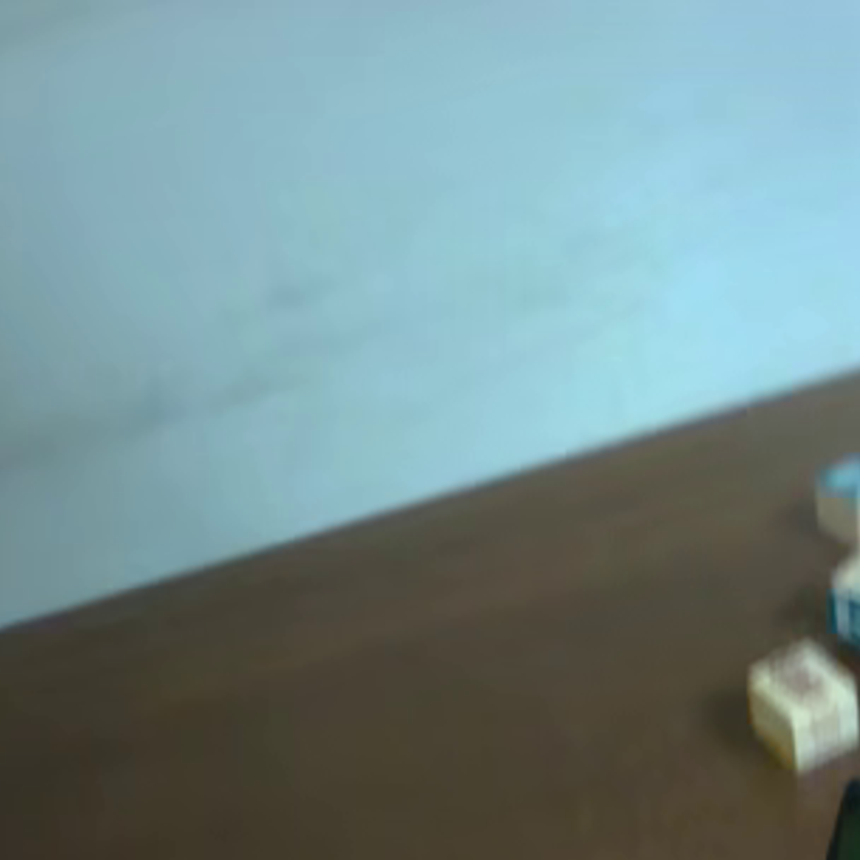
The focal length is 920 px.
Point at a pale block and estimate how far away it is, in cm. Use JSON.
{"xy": [802, 688], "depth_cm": 37.5}
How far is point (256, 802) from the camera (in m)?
0.459
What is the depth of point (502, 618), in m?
0.522
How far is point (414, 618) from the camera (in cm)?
54.6
